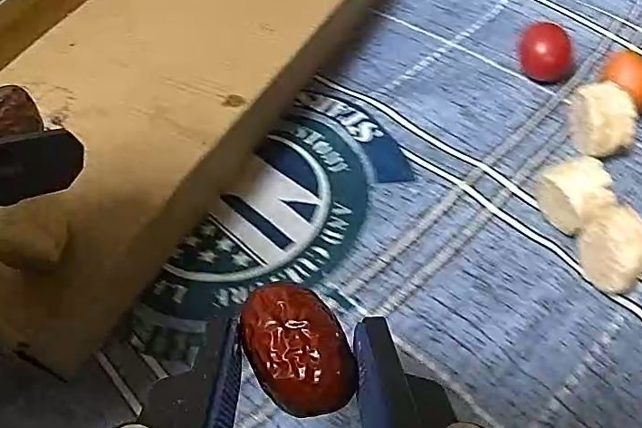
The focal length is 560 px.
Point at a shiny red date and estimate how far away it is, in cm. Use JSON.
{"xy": [295, 343], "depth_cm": 11.2}
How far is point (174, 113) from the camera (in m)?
0.274
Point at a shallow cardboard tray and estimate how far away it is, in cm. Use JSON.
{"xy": [175, 36], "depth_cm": 32.2}
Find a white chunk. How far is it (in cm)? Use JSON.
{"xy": [618, 245], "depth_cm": 17.5}
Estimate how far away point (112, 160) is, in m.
0.256
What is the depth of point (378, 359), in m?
0.100
